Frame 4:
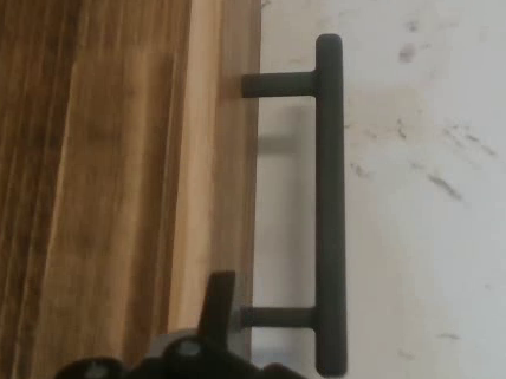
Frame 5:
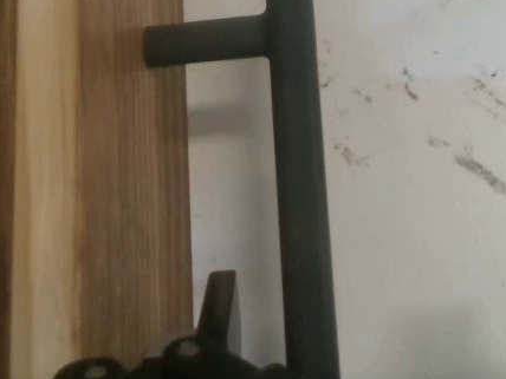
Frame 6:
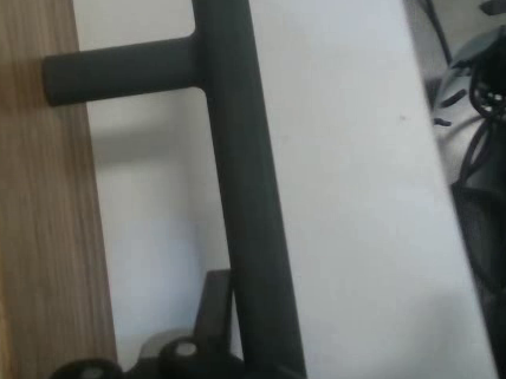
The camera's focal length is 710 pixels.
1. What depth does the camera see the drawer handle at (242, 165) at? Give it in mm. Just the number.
169
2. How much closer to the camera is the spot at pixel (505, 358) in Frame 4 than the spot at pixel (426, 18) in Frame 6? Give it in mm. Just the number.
458
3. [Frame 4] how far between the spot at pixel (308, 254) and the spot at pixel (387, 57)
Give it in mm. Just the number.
139
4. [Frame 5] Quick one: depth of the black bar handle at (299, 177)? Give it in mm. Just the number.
210
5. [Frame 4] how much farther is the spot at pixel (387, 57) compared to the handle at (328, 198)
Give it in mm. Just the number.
98
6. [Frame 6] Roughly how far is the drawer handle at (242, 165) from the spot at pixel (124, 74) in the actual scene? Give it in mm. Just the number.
38
